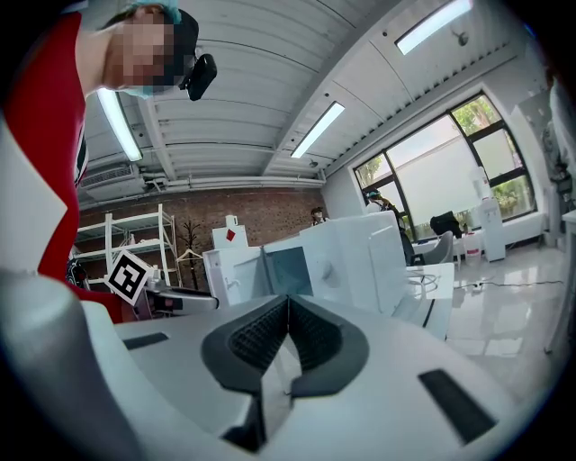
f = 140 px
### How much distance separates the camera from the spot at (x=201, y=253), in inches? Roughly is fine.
Approximately 91 inches.

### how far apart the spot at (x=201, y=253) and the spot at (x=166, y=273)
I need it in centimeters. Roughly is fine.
Approximately 83 centimeters.

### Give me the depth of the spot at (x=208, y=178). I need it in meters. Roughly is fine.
Approximately 2.23 meters.

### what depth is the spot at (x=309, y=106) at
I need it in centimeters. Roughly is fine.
Approximately 141 centimeters.

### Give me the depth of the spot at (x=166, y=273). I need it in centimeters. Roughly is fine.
Approximately 150 centimeters.

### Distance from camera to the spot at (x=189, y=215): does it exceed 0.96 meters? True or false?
True.

